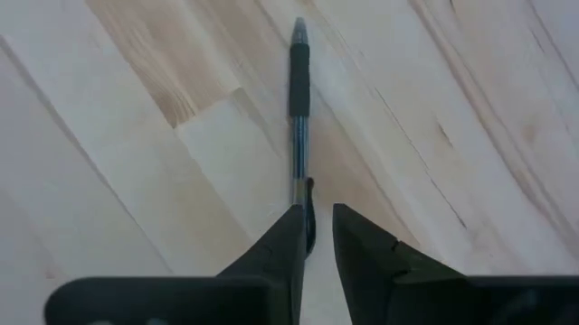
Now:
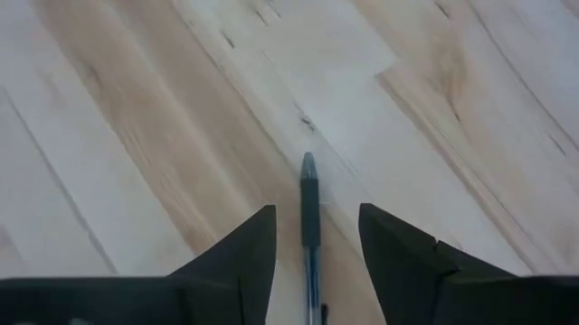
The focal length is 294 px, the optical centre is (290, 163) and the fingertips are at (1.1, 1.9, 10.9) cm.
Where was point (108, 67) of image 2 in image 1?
out of view
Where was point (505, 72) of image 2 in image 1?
out of view
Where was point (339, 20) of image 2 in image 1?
out of view
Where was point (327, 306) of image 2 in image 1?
[312, 179]
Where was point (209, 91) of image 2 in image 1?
out of view
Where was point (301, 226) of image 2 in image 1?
[288, 96]
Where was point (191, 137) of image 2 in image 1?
out of view
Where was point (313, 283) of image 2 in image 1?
[299, 155]
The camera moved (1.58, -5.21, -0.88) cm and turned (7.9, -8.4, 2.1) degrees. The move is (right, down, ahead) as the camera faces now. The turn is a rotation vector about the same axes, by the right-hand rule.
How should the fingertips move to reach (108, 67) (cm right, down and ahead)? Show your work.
Same point in image 1: out of view, so can't triangulate
Estimated depth ≈ 19.0 cm
Right of the camera ≈ -12.0 cm
Down from the camera ≈ -6.3 cm
Offset = (right, down, depth) − fingertips = (-12.0, -6.3, 19.0) − (1.1, 1.9, 10.9) = (-13.1, -8.2, 8.1) cm
Between the fingers? no
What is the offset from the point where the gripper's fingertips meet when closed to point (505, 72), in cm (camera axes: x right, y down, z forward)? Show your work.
Same point in image 1: out of view, so can't triangulate
Estimated depth ≈ 18.4 cm
Right of the camera ≈ 13.6 cm
Down from the camera ≈ -5.8 cm
Offset = (right, down, depth) − fingertips = (13.6, -5.8, 18.4) − (1.1, 1.9, 10.9) = (12.5, -7.7, 7.5) cm
Between the fingers? no
